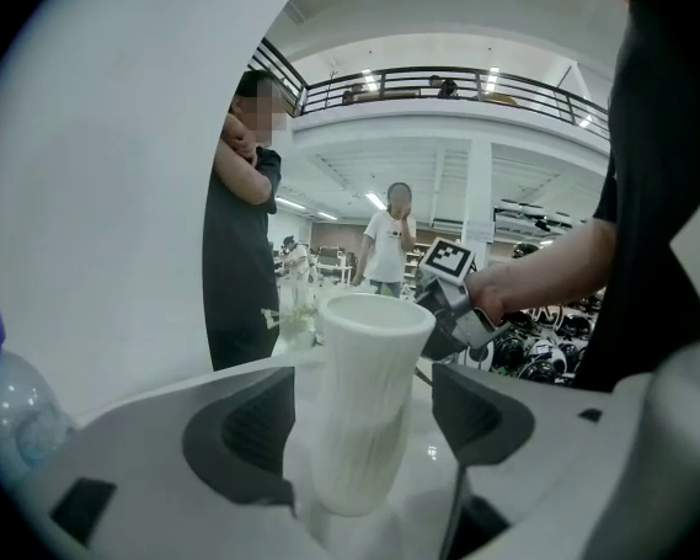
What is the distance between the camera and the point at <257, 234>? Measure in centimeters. 54.8 cm
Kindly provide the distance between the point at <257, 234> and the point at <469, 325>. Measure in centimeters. 59.7 cm
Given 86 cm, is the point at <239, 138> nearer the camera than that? Yes
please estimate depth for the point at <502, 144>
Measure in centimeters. 147.5 cm
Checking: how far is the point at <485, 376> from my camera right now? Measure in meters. 0.059 m
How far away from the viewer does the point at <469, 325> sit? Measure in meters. 0.212 m
